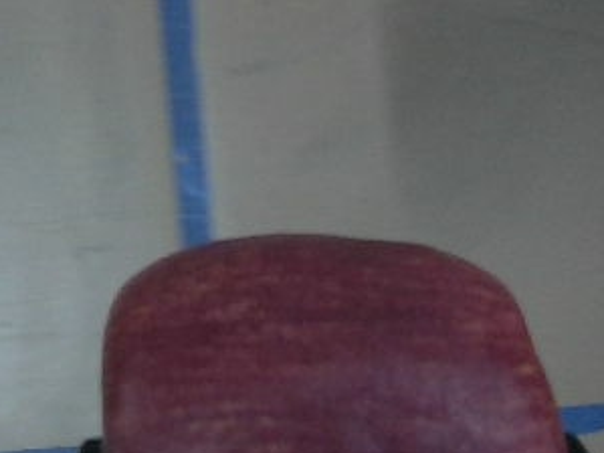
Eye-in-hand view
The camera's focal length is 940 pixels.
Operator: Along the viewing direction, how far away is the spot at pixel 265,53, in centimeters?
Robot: 27.0 cm
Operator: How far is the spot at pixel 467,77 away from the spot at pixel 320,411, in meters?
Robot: 0.155 m
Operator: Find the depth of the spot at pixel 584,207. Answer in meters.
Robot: 0.286 m
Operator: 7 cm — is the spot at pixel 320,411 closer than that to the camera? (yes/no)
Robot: no
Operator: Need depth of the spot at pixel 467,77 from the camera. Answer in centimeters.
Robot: 27.4 cm
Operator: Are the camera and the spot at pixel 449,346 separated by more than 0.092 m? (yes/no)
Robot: yes
